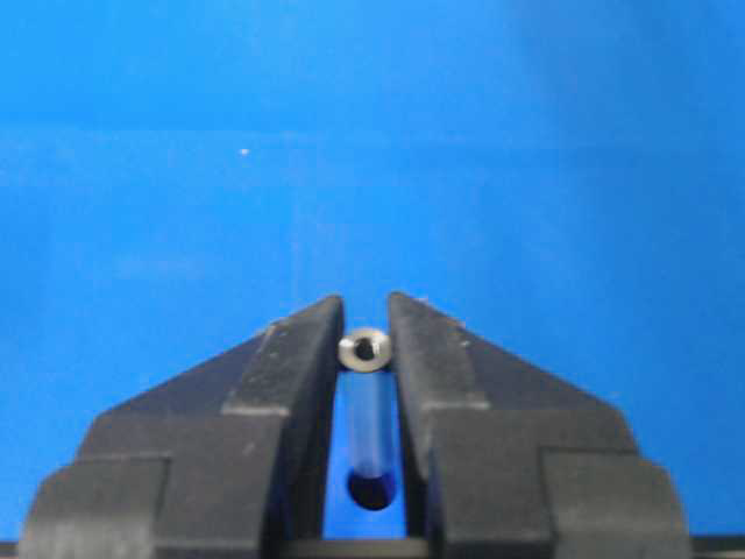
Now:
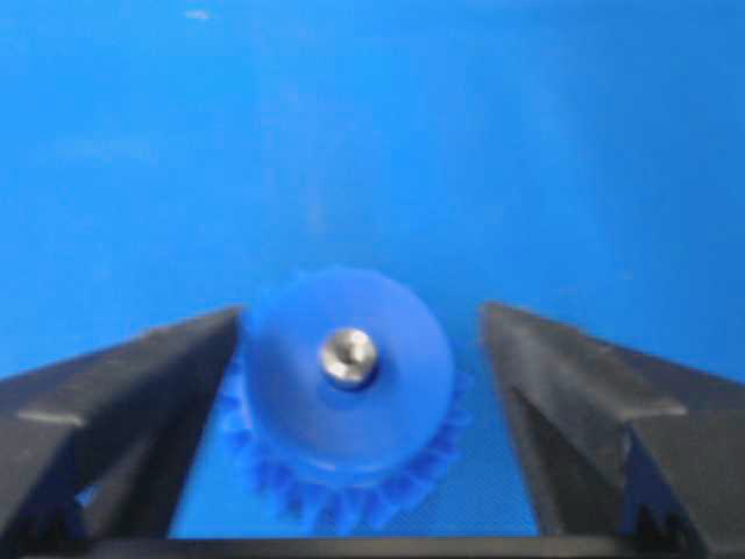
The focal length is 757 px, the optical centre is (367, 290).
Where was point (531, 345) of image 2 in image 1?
moved
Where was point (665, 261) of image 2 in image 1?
[649, 336]
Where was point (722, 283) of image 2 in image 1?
[701, 358]
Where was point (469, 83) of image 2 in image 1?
[471, 166]
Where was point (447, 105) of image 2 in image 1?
[451, 187]
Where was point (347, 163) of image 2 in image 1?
[358, 240]
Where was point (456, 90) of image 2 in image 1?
[460, 173]
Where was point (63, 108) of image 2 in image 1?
[101, 186]
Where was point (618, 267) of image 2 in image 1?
[606, 341]
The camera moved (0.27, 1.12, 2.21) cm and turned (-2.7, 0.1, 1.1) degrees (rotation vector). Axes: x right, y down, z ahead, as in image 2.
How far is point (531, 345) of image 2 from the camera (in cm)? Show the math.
Same point in image 1: it moved, so can't triangulate
Depth by eye ≈ 12.7 cm
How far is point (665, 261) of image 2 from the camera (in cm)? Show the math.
Same point in image 1: (649, 336)
Lens distortion: small
With the camera's turn undone = (649, 336) rotated by (2.7, -0.1, -1.1) degrees = (648, 295)
Shift in y = 295 − 261 = 34 px
Pixels from centre = 295 − 290 = 5 px
Depth = (focal length × move down − pixels from centre × move ahead) / shift = (757 × 1.12 − 5 × 2.21) / 34 = (847.84 − 11.05) / 34 = 836.79 / 34 = 24.6 cm
